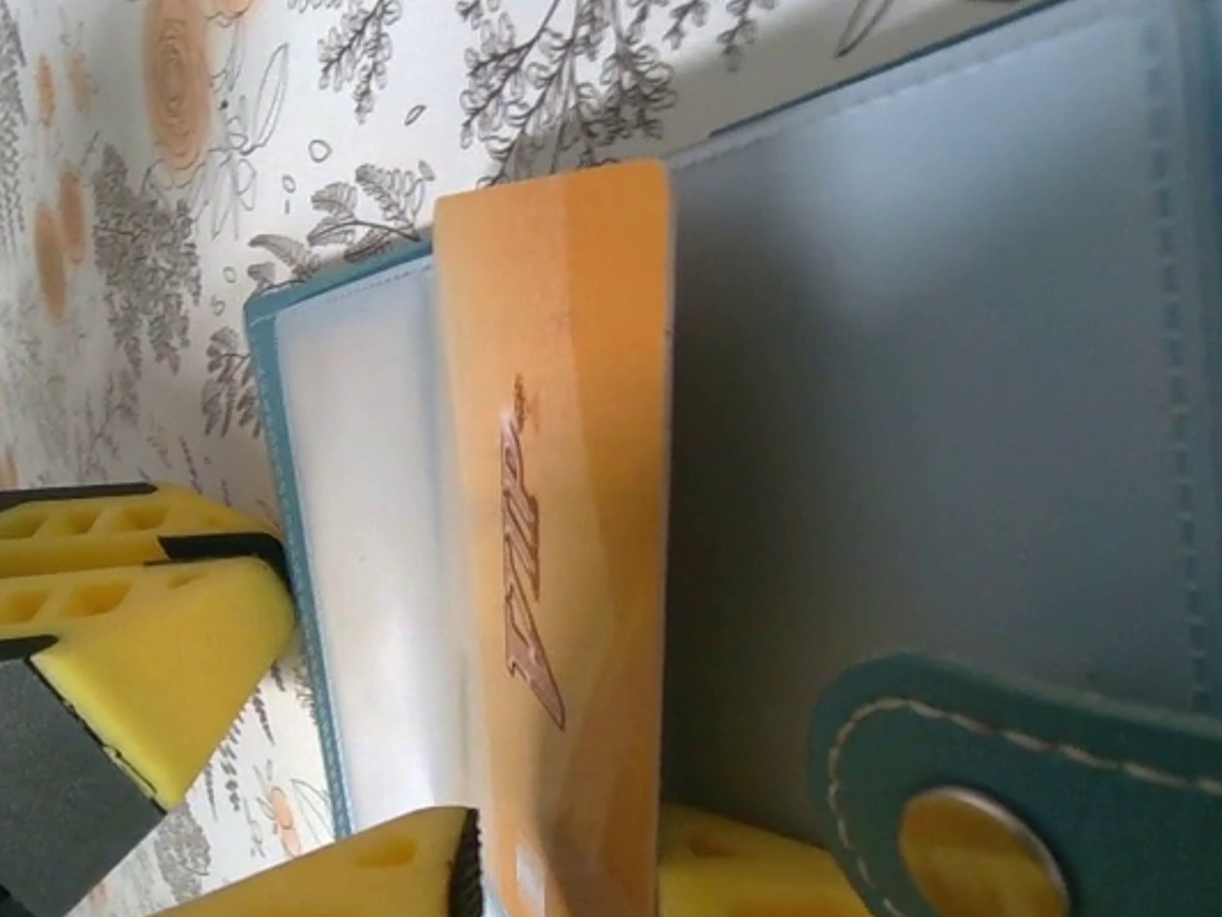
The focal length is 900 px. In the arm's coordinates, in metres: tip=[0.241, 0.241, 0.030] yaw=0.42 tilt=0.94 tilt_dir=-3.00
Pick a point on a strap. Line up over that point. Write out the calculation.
Strap: at (1145, 800)
Going straight down, the gripper lands at: (553, 844)
Error right in the image ~ 0.052 m
Error up in the image ~ 0.030 m
Image right, in the arm's axes = (cos(yaw), sin(yaw)) = (cos(0.42), sin(0.42)) = (0.913, 0.408)
Image up, in the arm's axes = (-sin(yaw), cos(yaw)) = (-0.408, 0.913)
Move = error right * image right + error up * image up = 0.052 * (0.913, 0.408) + 0.030 * (-0.408, 0.913) = (0.035, 0.049) m
New position = tip + move = (0.241, 0.241) + (0.035, 0.049) = (0.276, 0.290) m
Length of the move = sqrt(0.035**2 + 0.049**2) = 0.060 m
Lined up before the move (within 0.02 m)? 0.060 >= 0.02, so no
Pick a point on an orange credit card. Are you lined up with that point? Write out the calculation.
Orange credit card: at (552, 263)
Going straight down, the gripper lands at: (553, 844)
Error right in the image ~ 0.008 m
Error up in the image ~ 0.058 m
Image right, in the arm's axes = (cos(yaw), sin(yaw)) = (cos(0.42), sin(0.42)) = (0.913, 0.408)
Image up, in the arm's axes = (-sin(yaw), cos(yaw)) = (-0.408, 0.913)
Move = error right * image right + error up * image up = 0.008 * (0.913, 0.408) + 0.058 * (-0.408, 0.913) = (-0.016, 0.056) m
New position = tip + move = (0.241, 0.241) + (-0.016, 0.056) = (0.225, 0.297) m
Length of the move = sqrt((-0.016)**2 + 0.056**2) = 0.058 m
Lined up (within 0.02 m)? 0.058 >= 0.02, so no
